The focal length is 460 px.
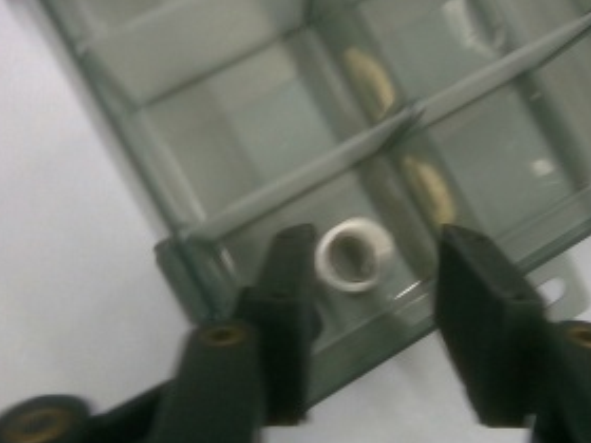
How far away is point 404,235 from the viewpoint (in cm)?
14.3

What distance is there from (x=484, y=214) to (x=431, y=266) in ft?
0.091

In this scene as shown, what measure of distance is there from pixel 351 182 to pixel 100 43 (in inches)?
3.09

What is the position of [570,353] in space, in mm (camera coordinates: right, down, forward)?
(38, 18, 60)

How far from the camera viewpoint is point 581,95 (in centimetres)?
14.9

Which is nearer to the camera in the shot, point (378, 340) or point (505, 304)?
point (505, 304)

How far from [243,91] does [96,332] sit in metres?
0.089

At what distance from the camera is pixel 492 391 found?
69mm

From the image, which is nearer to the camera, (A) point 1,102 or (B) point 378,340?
(B) point 378,340

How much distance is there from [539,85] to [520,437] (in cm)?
12.0

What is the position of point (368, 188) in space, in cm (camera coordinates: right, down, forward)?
(2.4, -1.1, 14.7)

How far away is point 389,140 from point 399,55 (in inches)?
1.52

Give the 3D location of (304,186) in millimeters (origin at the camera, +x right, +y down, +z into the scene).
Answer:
(3, -11, 145)

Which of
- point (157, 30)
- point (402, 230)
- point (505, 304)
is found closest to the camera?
point (505, 304)

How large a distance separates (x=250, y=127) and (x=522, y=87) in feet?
0.308

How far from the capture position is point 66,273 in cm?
14.8

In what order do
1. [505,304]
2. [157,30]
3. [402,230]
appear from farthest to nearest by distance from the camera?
1. [402,230]
2. [157,30]
3. [505,304]

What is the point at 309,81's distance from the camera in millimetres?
151

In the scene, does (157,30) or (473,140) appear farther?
(473,140)

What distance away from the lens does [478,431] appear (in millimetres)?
147

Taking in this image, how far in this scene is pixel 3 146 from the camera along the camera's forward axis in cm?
15.0

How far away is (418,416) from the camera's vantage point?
0.147m

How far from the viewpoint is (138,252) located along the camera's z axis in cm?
14.9
